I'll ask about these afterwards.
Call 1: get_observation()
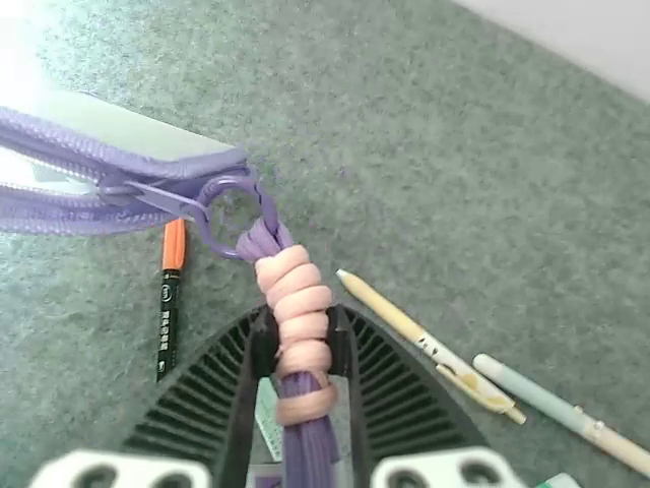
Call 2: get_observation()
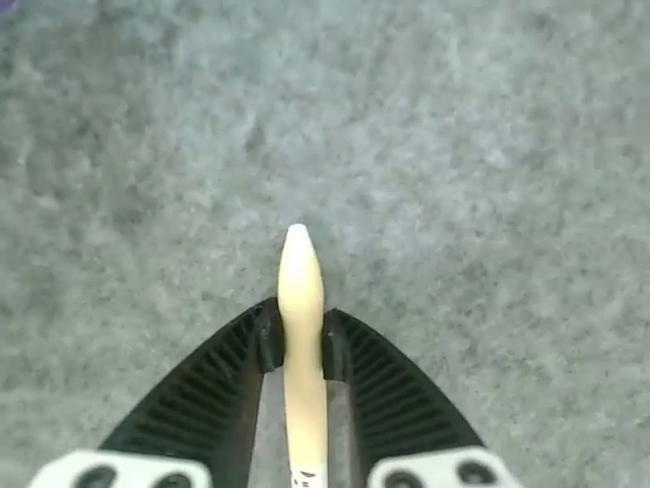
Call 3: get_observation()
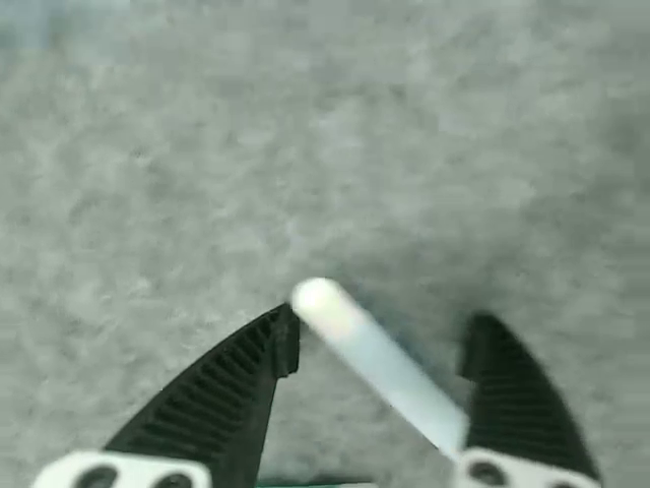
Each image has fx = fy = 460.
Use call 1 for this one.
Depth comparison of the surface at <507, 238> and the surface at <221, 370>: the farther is the surface at <507, 238>.
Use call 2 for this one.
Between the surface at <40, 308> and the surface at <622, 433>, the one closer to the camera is the surface at <40, 308>.
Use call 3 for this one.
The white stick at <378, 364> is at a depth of 11.5 cm.
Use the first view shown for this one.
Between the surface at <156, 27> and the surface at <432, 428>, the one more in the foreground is the surface at <432, 428>.
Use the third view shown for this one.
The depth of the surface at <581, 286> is 11.3 cm.
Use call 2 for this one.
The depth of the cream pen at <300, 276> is 11.4 cm.
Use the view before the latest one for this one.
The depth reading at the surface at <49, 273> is 11.5 cm.
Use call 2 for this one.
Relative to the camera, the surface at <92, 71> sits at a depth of 9.9 cm.
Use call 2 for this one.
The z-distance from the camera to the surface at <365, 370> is 10.1 cm.
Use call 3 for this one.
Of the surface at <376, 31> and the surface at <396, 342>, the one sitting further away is the surface at <396, 342>.
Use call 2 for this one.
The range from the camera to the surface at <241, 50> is 9.9 cm.
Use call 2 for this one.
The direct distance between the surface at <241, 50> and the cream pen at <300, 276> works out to 5.3 cm.
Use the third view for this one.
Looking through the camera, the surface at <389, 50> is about 9.0 cm away.
